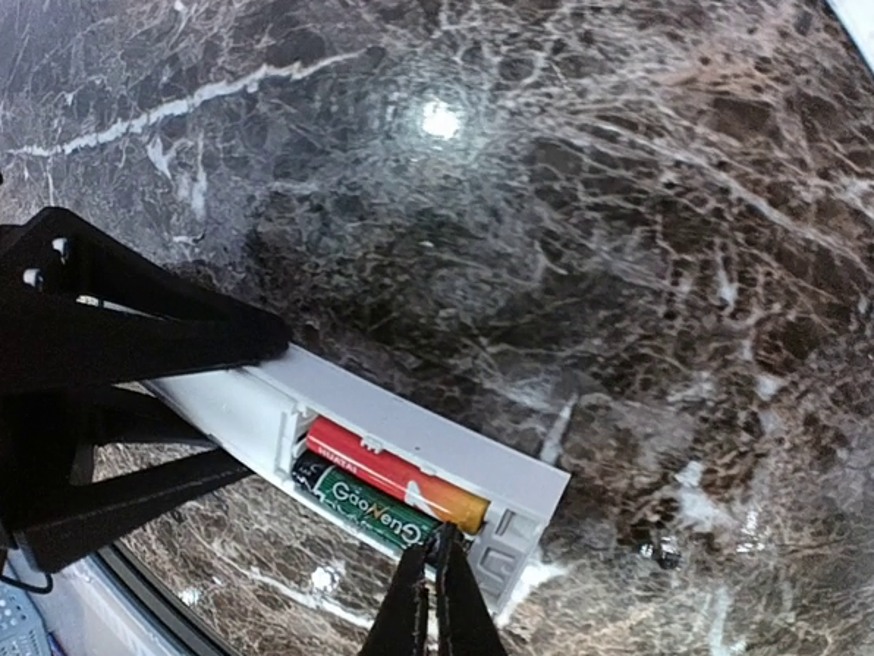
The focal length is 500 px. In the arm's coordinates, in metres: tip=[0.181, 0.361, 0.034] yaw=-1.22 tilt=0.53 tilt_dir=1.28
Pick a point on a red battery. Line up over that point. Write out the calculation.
Red battery: at (426, 492)
Going straight down, the gripper lands at: (476, 508)
Gap right in the picture ≈ -0.003 m
Gap up in the picture ≈ 0.015 m
Picture right, in the arm's axes = (cos(yaw), sin(yaw)) = (cos(-1.22), sin(-1.22)) = (0.344, -0.939)
Picture up, in the arm's axes = (-sin(yaw), cos(yaw)) = (0.939, 0.344)
Move = gap right × picture right + gap up × picture up = -0.003 × (0.344, -0.939) + 0.015 × (0.939, 0.344) = (0.013, 0.008) m
New position = tip + move = (0.181, 0.361) + (0.013, 0.008) = (0.194, 0.369) m
Distance to move = √(0.013² + 0.008²) = 0.015 m
Lined up already (within 0.02 m)? 0.015 < 0.02, so yes
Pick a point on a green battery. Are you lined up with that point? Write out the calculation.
Green battery: at (390, 521)
Going straight down, the gripper lands at: (476, 508)
Gap right in the picture ≈ -0.010 m
Gap up in the picture ≈ 0.007 m, after correcting for the viewing angle (in raw pixels, the point is below the landing spot)
Picture right, in the arm's axes = (cos(yaw), sin(yaw)) = (cos(-1.22), sin(-1.22)) = (0.344, -0.939)
Picture up, in the arm's axes = (-sin(yaw), cos(yaw)) = (0.939, 0.344)
Move = gap right × picture right + gap up × picture up = -0.010 × (0.344, -0.939) + 0.007 × (0.939, 0.344) = (0.003, 0.012) m
New position = tip + move = (0.181, 0.361) + (0.003, 0.012) = (0.184, 0.373) m
Distance to move = √(0.003² + 0.012²) = 0.012 m
Lined up (within 0.02 m)? 0.012 < 0.02, so yes
